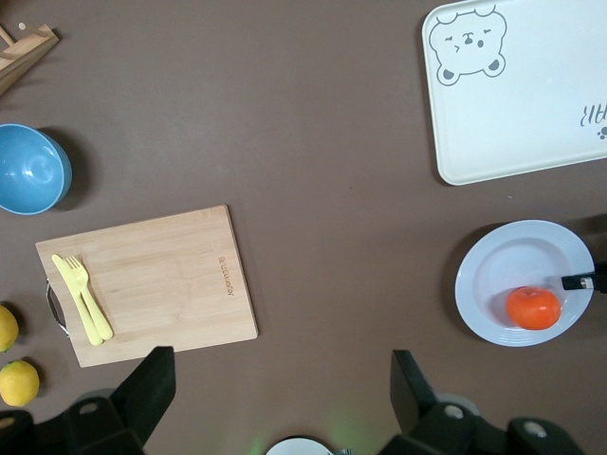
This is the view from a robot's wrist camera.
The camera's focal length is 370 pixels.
the plate seen at 517,269 compared to pixel 404,366, nearer:
pixel 404,366
depth to pixel 571,188 (cm):
59.6
pixel 90,99 z distance from camera (cm):
57.2
